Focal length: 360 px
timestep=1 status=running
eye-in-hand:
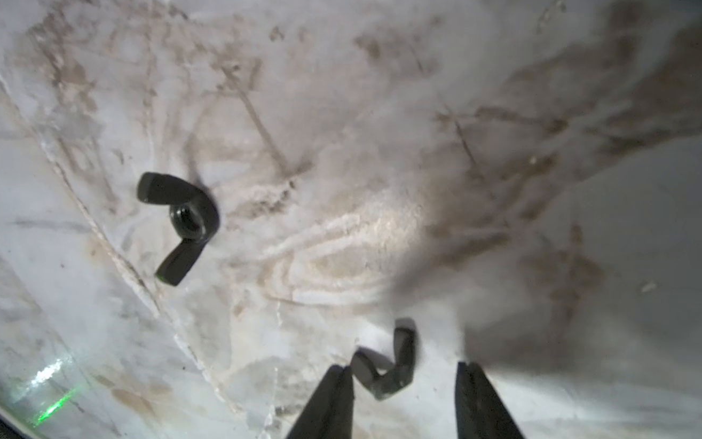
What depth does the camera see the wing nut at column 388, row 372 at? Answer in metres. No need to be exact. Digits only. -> 0.11
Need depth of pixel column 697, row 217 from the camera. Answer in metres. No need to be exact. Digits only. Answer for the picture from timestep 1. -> 0.06
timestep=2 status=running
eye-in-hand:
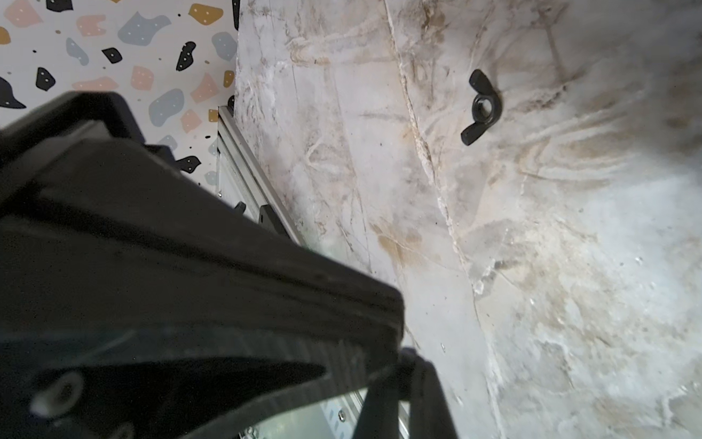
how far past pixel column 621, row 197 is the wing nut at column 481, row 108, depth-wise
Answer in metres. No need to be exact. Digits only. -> 0.05
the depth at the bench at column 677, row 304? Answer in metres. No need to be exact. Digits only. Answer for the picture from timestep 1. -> 0.07
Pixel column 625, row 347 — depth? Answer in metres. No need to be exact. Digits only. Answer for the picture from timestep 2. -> 0.14
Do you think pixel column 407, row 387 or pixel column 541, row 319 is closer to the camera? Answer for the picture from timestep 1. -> pixel column 541, row 319
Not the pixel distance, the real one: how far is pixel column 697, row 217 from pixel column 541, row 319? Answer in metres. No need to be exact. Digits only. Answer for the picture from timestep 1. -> 0.04
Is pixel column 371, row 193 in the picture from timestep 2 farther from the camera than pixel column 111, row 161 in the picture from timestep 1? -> yes
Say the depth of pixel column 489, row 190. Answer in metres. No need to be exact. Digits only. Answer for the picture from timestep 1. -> 0.08
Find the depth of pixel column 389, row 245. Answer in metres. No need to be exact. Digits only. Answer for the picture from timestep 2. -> 0.27
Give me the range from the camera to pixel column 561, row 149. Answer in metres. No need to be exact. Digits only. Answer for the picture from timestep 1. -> 0.07
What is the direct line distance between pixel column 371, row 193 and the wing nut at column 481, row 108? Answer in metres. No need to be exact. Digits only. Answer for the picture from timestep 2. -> 0.12
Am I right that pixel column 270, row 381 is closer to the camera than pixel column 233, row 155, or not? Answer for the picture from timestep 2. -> yes
